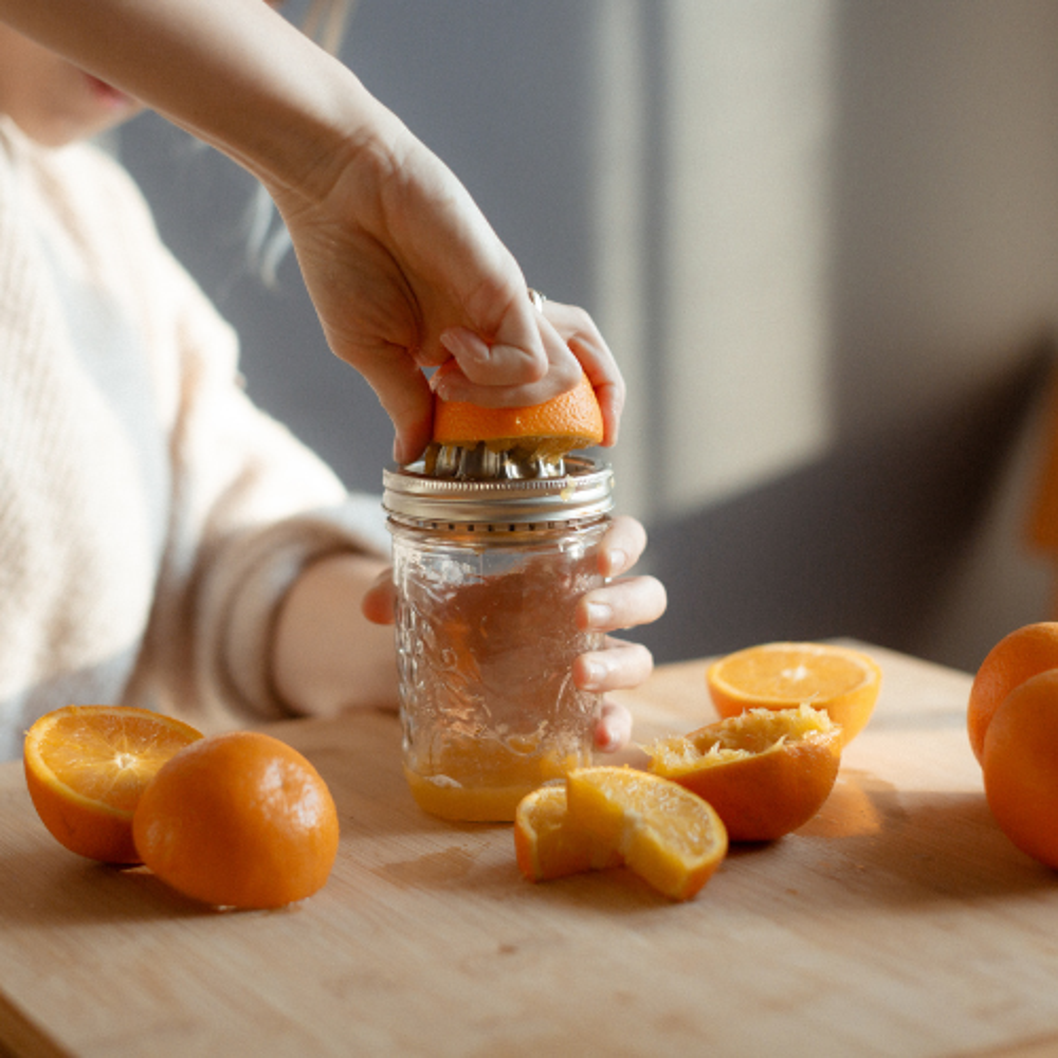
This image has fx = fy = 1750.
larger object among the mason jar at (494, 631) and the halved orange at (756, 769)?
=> mason jar
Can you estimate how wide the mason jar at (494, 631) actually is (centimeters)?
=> 7.7
